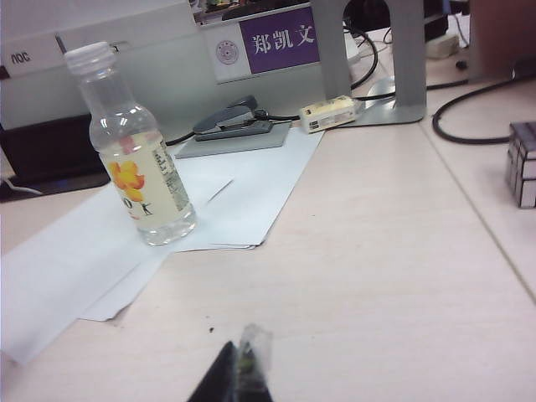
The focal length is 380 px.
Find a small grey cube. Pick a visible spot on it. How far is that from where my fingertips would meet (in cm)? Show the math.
Where the fingertips would meet: pixel (237, 348), depth ≈ 9.6 cm
Small grey cube: pixel (523, 163), depth ≈ 31.2 cm
Ahead = object depth − fingertip depth = 31.2 − 9.6 = 21.6 cm
Right of the fingertips ≈ 21.4 cm
Down from the fingertips ≈ -6.7 cm
Straight-line distance = √(ahead² + right² + down²) = √(21.6² + 21.4² + (-6.7)²) = 31.1 cm
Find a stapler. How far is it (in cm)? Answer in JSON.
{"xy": [235, 121], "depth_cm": 63.0}
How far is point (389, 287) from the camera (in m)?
0.292
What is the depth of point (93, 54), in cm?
32.8
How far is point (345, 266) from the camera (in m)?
0.321
